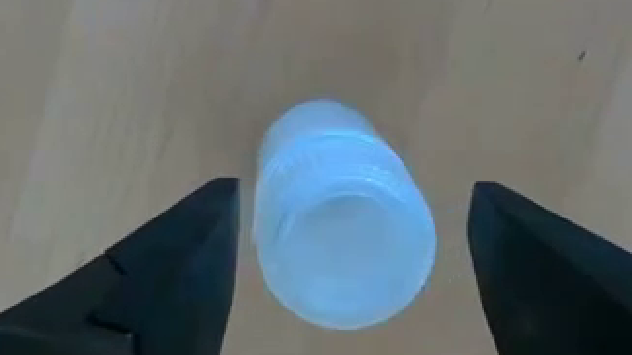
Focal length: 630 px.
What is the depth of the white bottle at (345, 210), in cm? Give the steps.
Physical span: about 3.0 cm
Edges: (259, 254), (410, 178)
Span in pixels = sqrt((410 - 259)^2 + (254 - 178)^2) = 169 px
Depth = focal length * physical span / span in pixels = 630 * 3.0 / 169 = 11.2 cm
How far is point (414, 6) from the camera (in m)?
0.16
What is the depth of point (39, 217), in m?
0.17
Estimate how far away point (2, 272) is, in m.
0.17
